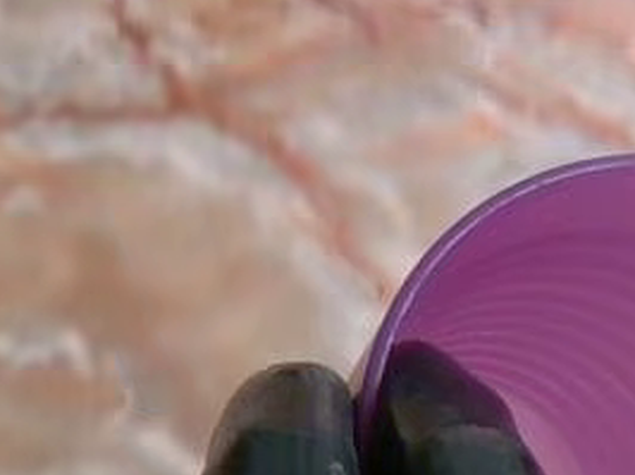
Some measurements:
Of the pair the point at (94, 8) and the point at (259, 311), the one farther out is the point at (94, 8).
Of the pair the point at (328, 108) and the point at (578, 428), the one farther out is the point at (328, 108).
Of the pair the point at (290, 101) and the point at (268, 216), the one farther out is the point at (290, 101).
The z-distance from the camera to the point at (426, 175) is 45.5 centimetres.
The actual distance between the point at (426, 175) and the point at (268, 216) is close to 8.6 centimetres.
